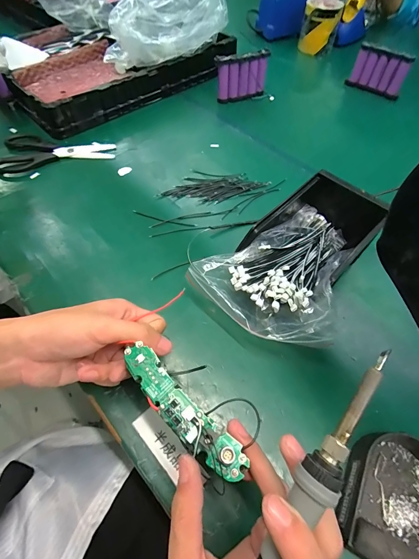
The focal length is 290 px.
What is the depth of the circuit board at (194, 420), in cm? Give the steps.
Endpoints: (123, 351), (243, 478)
Real size ≈ 12.2 cm
Size in pixels = √((243 − 123)² + (478 − 351)²) = 175 px
Depth = focal length × real size / size in pixels = 290 × 12.2 / 175 = 20.2 cm
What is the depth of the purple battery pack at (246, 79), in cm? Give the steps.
Endpoints: (215, 62), (267, 62)
Real size ≈ 10.9 cm
Size in pixels = 267 − 215 = 52 px
Depth = focal length × real size / size in pixels = 290 × 10.9 / 52 = 60.8 cm
